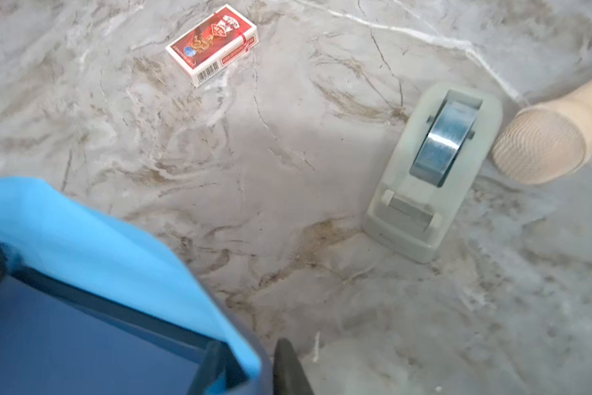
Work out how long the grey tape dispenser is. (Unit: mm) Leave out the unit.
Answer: 120
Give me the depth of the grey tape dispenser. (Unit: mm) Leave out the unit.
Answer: 220
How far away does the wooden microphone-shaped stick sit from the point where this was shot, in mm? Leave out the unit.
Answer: 221
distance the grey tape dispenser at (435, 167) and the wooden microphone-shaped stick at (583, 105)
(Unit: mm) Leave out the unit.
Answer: 107
